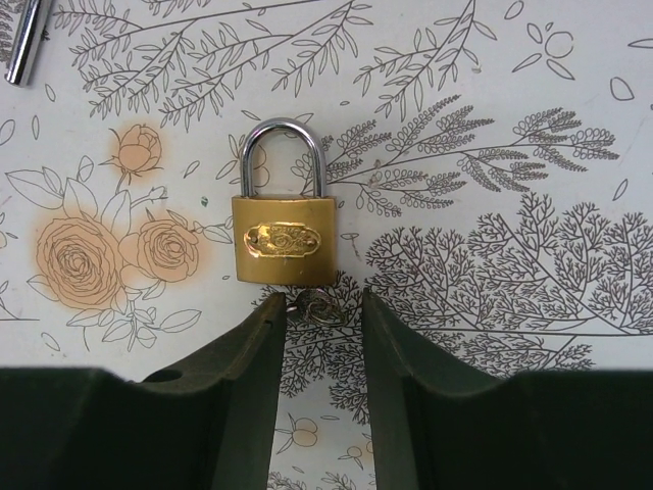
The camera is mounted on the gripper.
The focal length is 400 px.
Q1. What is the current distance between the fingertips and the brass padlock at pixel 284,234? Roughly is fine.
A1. 1 inch.

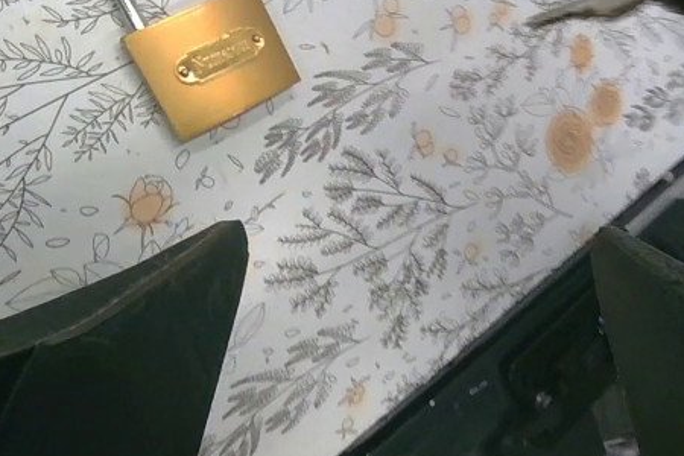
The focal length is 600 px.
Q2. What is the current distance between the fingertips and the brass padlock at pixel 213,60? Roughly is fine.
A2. 5 inches.

